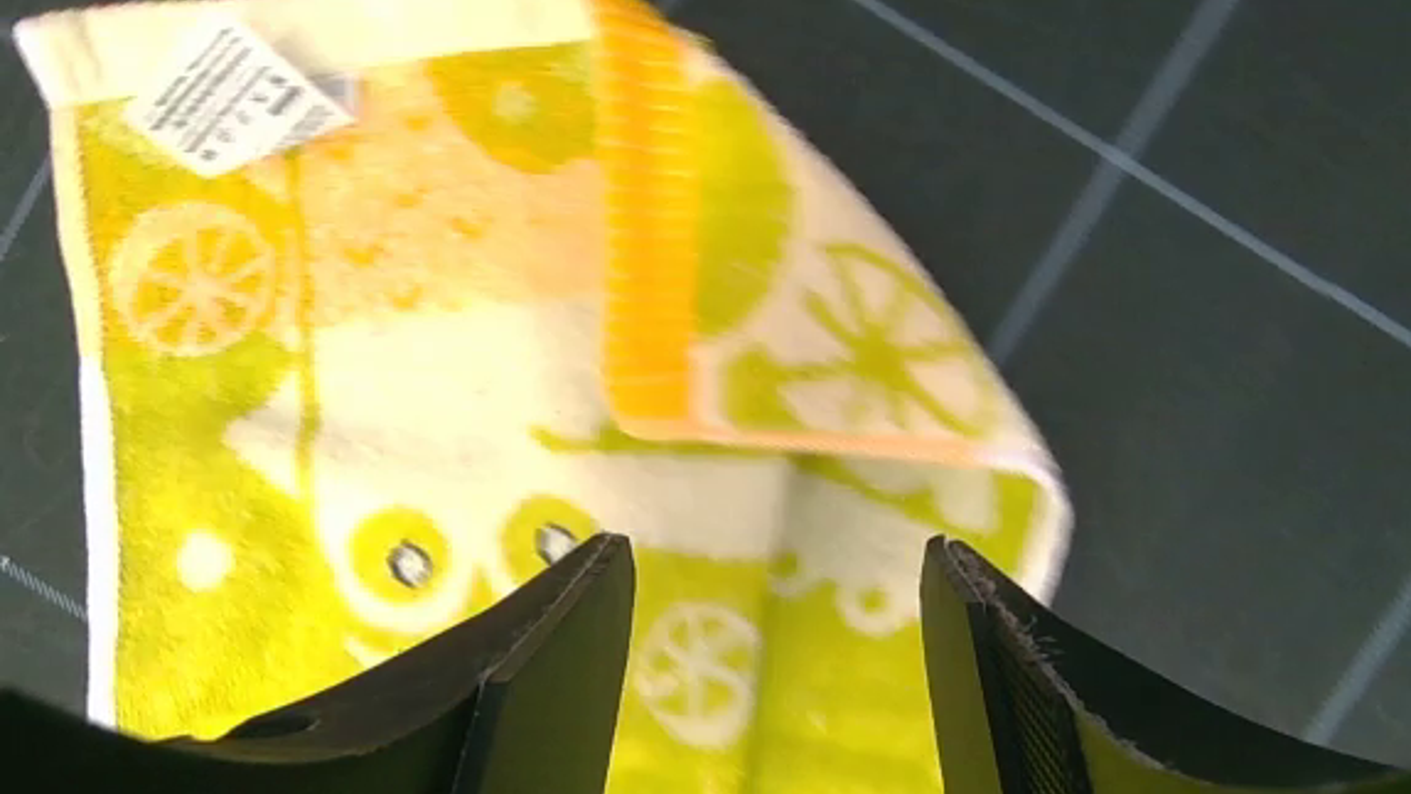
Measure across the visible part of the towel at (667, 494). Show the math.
Real size ≈ 21.4 cm
Endpoints: (90, 556), (1046, 454)
Apparent size = sqrt((1046 - 90)^2 + (556 - 454)^2) = 961 px
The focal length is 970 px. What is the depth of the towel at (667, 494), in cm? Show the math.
Depth = focal length * real size / apparent size = 970 * 21.4 / 961 = 21.6 cm
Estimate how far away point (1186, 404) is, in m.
0.214
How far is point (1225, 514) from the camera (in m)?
0.215
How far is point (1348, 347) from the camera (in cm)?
21.2
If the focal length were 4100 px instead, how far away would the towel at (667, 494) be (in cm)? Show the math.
Depth = focal length * real size / apparent size = 4100 * 21.4 / 961 = 91.3 cm
